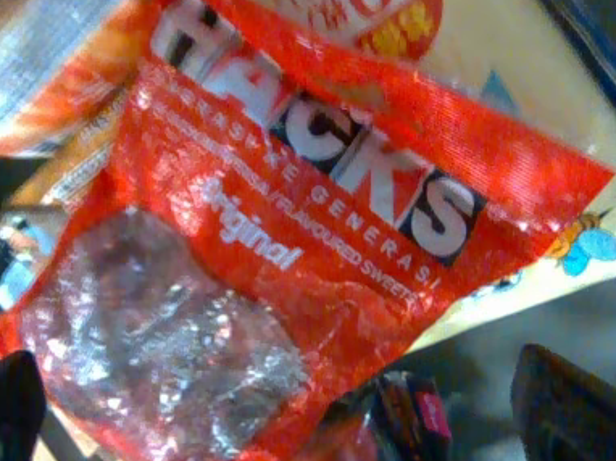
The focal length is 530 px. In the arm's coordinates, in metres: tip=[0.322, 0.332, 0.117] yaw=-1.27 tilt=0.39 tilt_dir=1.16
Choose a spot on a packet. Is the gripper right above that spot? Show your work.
Packet: at (329, 194)
Spot straight below the gripper: (317, 309)
Gap right in the image ≈ 0.002 m
Gap up in the image ≈ 0.028 m
Image right, in the arm's axes = (cos(yaw), sin(yaw)) = (cos(-1.27), sin(-1.27)) = (0.296, -0.955)
Image up, in the arm's axes = (-sin(yaw), cos(yaw)) = (0.955, 0.296)
Move = gap right · image right + gap up · image up = 0.002 · (0.296, -0.955) + 0.028 · (0.955, 0.296) = (0.027, 0.006) m
New position = tip + move = (0.322, 0.332) + (0.027, 0.006) = (0.349, 0.338) m
Length of the move = √(0.027² + 0.006²) = 0.028 m
Lined up (within 0.02 m)? 0.028 ≥ 0.02, so no
